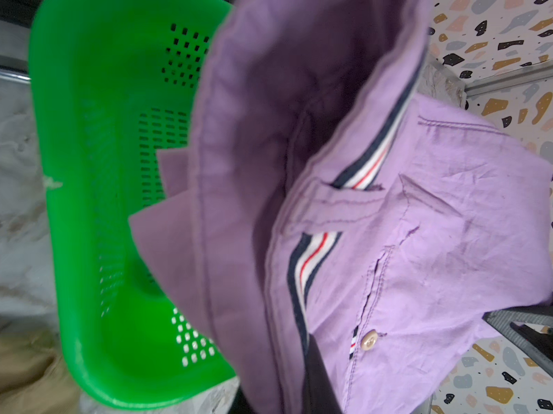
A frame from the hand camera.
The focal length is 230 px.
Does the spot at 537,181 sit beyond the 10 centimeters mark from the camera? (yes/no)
yes
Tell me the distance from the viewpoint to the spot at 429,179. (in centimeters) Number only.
16.6
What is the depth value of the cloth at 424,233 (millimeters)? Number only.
170
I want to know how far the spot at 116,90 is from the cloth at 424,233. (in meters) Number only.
0.262
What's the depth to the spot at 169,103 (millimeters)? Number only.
232
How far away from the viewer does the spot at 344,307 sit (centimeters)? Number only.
14.7
